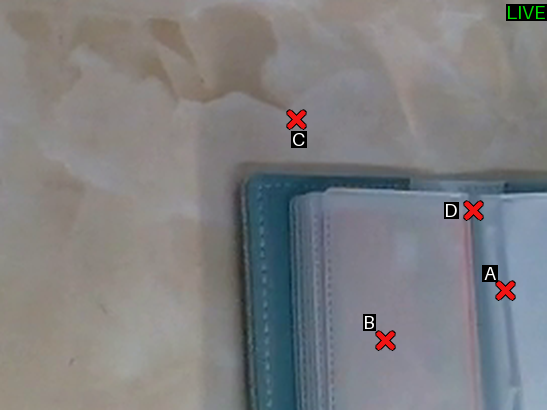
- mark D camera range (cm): 24.7
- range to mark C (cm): 21.7
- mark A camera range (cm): 25.1
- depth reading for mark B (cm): 21.5
